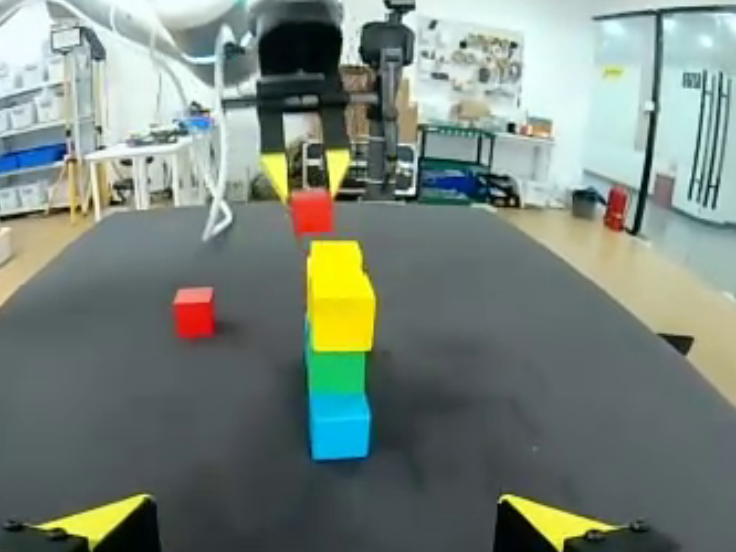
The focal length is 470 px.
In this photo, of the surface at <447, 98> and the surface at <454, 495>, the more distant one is the surface at <447, 98>.
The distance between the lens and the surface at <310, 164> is 404.4 centimetres.
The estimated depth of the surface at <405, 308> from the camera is 42.2 centimetres.
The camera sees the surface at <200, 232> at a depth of 61.5 centimetres.
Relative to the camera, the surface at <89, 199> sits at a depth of 377.1 centimetres.
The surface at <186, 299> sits 34.9 centimetres from the camera.
